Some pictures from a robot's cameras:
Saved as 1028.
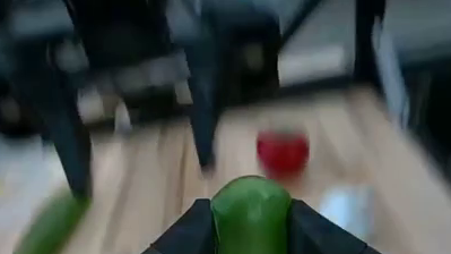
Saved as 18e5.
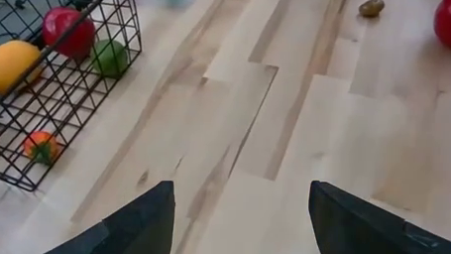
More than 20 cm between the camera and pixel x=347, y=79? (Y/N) Y
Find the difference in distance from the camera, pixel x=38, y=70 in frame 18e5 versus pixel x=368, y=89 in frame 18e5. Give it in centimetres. ~6.2 cm
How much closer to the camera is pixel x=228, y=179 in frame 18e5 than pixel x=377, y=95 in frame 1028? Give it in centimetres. 28.6 cm
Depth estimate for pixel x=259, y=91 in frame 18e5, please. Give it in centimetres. ~38.9 cm
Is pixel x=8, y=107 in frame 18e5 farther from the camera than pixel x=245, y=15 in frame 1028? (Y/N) Y
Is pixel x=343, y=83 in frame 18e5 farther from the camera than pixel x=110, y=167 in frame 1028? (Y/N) N
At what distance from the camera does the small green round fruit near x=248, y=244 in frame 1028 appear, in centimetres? ~8.8 cm
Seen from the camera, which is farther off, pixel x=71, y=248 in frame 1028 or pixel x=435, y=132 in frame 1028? pixel x=435, y=132 in frame 1028
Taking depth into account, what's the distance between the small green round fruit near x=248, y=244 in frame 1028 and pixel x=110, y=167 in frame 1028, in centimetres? ~52.1 cm
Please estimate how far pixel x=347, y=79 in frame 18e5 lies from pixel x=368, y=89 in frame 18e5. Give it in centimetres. ~2.6 cm
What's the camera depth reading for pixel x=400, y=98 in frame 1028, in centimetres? ~54.5 cm
